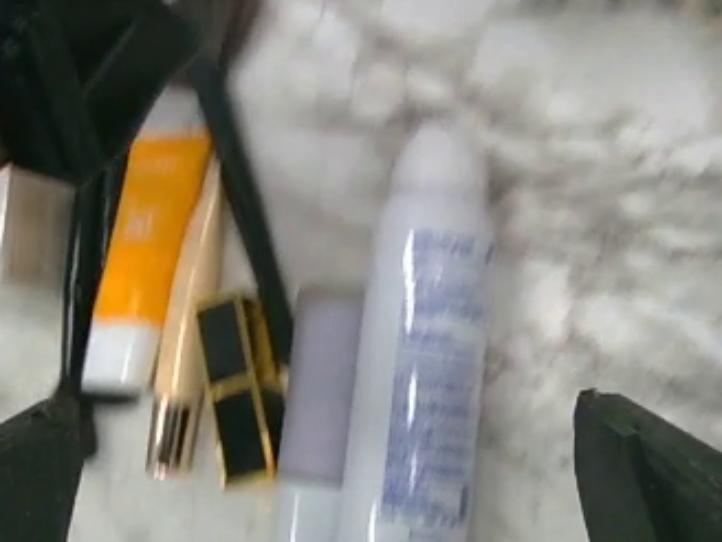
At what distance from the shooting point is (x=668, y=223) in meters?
0.30

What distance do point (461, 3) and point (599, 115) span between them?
3.03 inches

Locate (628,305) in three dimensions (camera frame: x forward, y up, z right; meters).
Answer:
(0.296, -0.012, 0.092)

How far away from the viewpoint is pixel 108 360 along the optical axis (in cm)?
35.7

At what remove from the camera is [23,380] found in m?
0.41

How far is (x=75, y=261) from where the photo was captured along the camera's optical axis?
1.273 feet

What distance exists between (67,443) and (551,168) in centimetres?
22.2

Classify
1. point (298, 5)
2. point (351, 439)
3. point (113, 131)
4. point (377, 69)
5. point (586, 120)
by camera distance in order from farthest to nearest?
point (298, 5)
point (377, 69)
point (586, 120)
point (351, 439)
point (113, 131)

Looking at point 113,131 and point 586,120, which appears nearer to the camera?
point 113,131

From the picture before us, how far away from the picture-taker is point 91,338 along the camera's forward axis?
36.4 centimetres

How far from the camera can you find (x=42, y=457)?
0.13m

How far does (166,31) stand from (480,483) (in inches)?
7.34

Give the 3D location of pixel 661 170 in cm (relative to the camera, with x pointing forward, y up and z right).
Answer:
(30.1, 3.5, 10.5)

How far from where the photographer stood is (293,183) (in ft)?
1.20

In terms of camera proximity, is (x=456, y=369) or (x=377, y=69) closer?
(x=456, y=369)

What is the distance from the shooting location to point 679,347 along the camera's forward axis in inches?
11.26

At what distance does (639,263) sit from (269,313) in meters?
0.14

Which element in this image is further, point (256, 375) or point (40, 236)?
point (40, 236)

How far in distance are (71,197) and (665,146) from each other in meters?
0.26

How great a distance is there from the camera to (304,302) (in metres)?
0.32

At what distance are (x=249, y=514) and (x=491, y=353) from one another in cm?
11.7

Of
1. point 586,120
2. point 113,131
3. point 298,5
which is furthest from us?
point 298,5

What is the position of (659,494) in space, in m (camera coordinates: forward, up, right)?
(0.109, -0.029, 0.038)
